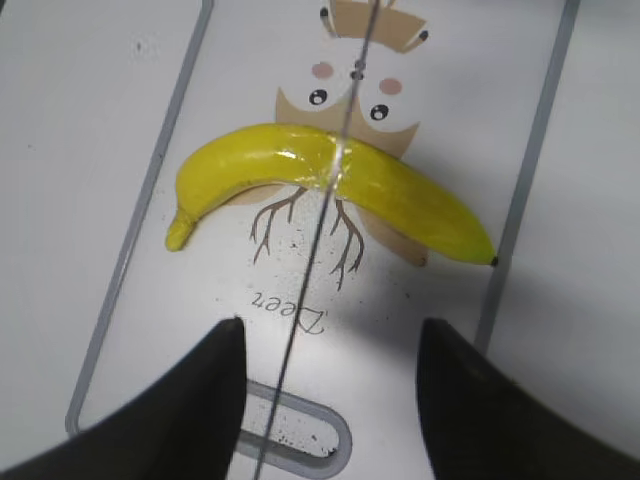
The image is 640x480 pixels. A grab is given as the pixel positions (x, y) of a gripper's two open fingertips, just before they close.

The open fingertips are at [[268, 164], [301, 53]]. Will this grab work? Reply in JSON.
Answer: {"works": false, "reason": "finger_hits_object"}

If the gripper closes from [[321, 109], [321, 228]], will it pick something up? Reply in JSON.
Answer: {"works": true}

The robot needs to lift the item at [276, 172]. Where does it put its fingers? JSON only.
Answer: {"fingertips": [[324, 221], [329, 118]]}

